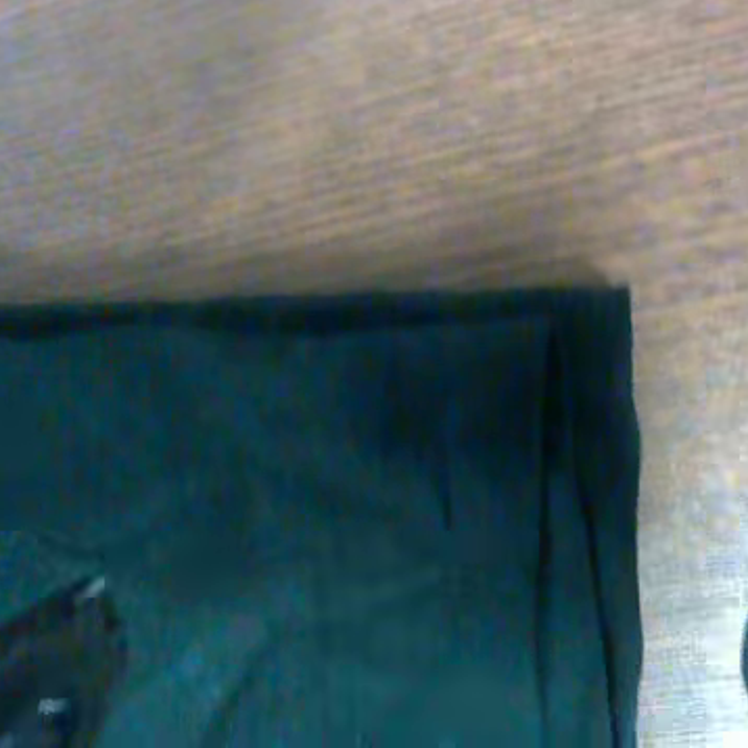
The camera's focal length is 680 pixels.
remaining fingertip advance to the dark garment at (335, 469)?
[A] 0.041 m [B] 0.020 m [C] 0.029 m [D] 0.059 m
[D] 0.059 m
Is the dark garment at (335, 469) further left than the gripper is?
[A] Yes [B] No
[A] Yes
